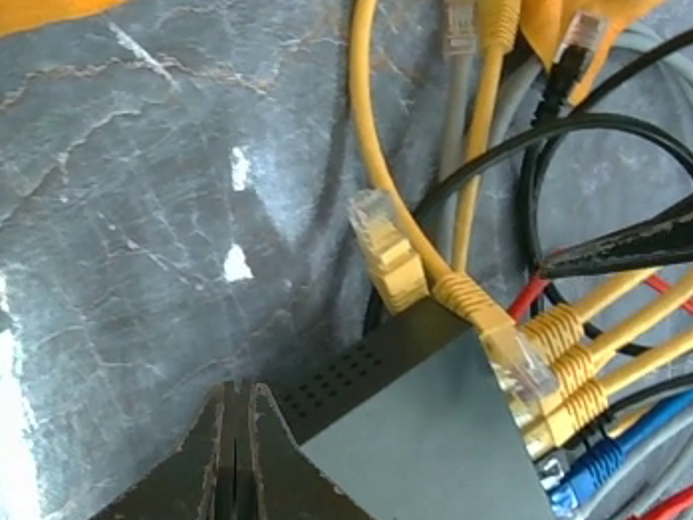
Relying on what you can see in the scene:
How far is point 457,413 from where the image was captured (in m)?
0.219

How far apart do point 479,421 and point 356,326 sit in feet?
0.193

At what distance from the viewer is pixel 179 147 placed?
0.211 meters

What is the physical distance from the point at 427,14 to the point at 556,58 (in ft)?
0.191

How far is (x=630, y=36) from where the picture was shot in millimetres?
372

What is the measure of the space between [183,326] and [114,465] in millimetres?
43

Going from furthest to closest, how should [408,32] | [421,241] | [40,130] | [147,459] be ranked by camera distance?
[408,32], [421,241], [147,459], [40,130]

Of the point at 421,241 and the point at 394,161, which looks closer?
the point at 421,241

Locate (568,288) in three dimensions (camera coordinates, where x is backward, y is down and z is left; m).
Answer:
(-0.348, 0.013, -0.094)

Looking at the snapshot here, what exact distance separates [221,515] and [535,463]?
182 millimetres

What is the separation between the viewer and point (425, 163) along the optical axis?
11.18 inches

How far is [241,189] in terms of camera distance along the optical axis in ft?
0.746

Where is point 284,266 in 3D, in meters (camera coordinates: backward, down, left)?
(-0.241, 0.002, 0.019)

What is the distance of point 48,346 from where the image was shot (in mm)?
188

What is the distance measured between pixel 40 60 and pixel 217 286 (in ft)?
0.258

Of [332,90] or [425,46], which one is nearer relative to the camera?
[332,90]

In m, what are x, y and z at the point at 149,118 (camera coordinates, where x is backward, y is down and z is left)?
(-0.204, -0.038, 0.052)

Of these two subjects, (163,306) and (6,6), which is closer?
(6,6)

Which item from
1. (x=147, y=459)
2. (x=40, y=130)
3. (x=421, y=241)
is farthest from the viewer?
(x=421, y=241)

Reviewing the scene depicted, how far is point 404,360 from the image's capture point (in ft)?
0.696

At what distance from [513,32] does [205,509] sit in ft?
0.764

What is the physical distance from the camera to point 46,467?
0.189 m

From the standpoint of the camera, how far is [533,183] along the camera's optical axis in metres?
0.317
